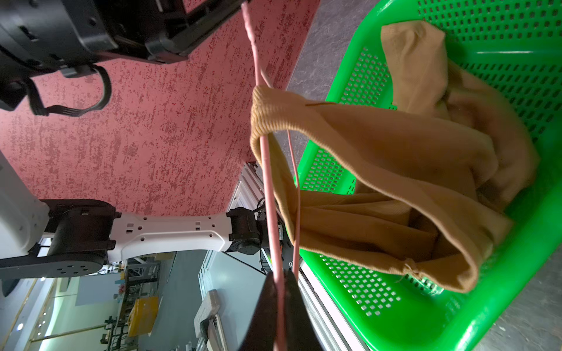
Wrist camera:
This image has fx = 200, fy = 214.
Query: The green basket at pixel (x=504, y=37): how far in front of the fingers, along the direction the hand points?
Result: ~7.9 in
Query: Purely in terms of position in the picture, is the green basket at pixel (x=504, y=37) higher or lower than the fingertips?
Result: higher
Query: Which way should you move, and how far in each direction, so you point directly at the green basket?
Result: 10.0 in to the right, then 4.6 in up
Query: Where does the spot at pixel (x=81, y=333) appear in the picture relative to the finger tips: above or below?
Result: below
